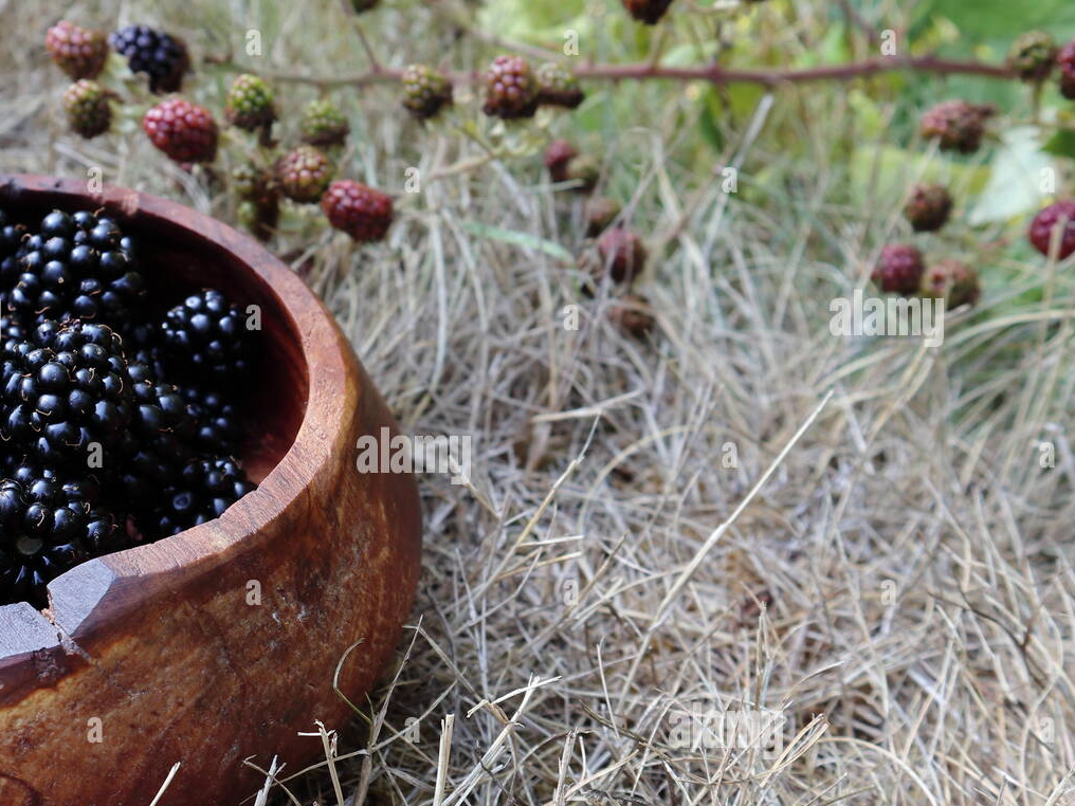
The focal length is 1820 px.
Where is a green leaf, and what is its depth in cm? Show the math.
Location: (520, 239)
Endpoints: (463, 224), (575, 257)
Size in pixels = sqrt((575 - 463)**2 + (257 - 224)**2) = 117 px
Physical size ~ 2.3 cm
Depth = focal length * physical size / size in pixels = 1820 * 2.3 / 117 = 35.8 cm
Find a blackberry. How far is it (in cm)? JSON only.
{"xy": [30, 533], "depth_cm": 26.4}
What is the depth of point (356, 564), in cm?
27.2
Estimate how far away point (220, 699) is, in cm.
26.0
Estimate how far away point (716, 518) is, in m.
0.334
